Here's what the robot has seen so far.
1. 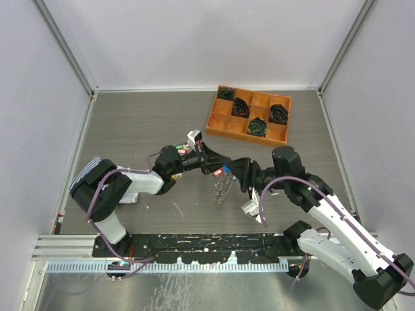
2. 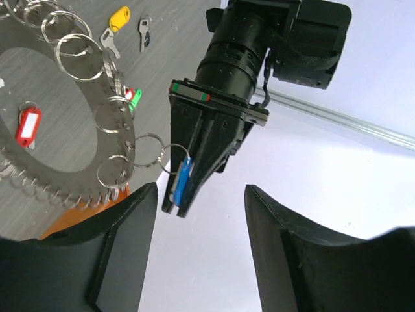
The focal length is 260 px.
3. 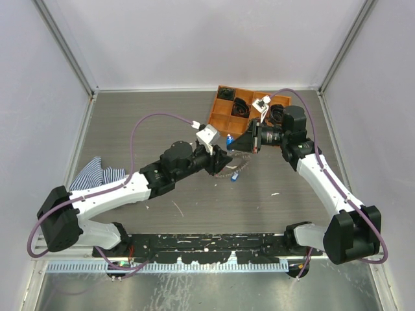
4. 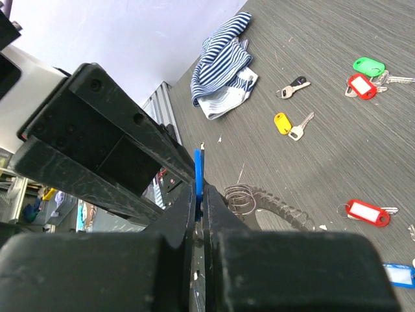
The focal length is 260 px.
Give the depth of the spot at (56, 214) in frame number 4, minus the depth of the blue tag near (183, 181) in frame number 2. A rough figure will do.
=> 322 cm
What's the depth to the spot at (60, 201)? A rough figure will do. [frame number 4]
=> ~335 cm
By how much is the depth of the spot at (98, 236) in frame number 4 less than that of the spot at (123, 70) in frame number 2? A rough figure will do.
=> 38 cm
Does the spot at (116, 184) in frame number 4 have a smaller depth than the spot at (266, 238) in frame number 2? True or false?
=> false
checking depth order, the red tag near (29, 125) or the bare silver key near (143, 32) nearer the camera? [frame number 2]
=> the red tag
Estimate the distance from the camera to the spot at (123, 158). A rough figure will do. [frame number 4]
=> ~19 cm
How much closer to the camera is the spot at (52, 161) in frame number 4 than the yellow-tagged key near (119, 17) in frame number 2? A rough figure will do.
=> 21 cm
